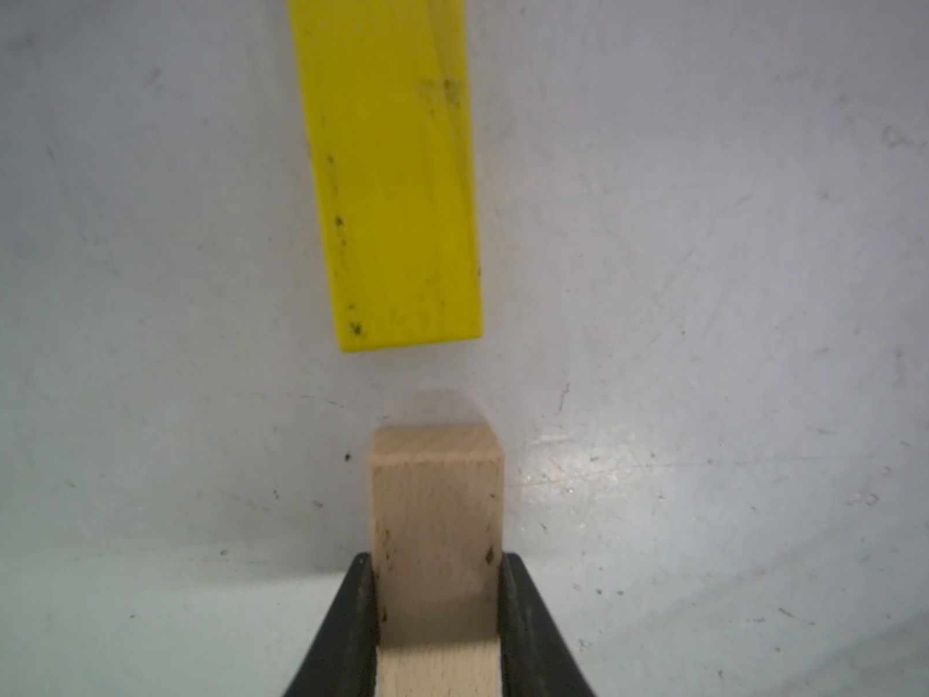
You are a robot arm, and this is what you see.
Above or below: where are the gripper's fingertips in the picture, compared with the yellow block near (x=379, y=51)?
below
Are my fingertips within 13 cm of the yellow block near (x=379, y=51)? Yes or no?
yes
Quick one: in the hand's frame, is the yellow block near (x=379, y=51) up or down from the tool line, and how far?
9.9 cm up
